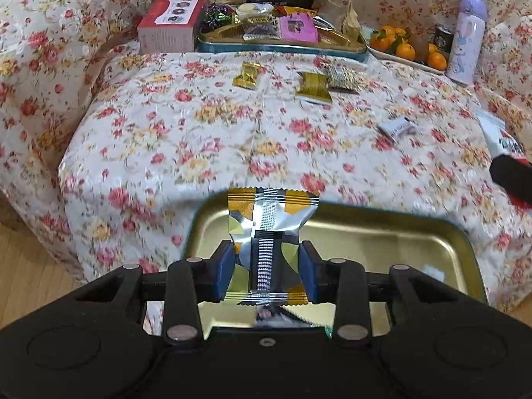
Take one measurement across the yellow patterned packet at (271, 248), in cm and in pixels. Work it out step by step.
Physical size ≈ 6.1 cm
Endpoints: (270, 303), (273, 188)
Apparent size = √((273 - 270)² + (303 - 188)²) = 115 px
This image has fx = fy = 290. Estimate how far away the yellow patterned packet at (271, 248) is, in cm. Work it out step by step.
Distance from the camera = focal length · physical size / apparent size = 290 · 6.1 / 115 = 15.4 cm
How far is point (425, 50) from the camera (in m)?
0.491
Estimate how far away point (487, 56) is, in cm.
45.9
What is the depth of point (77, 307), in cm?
6.0
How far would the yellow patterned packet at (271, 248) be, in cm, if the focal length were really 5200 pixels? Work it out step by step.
Distance from the camera = focal length · physical size / apparent size = 5200 · 6.1 / 115 = 275.8 cm
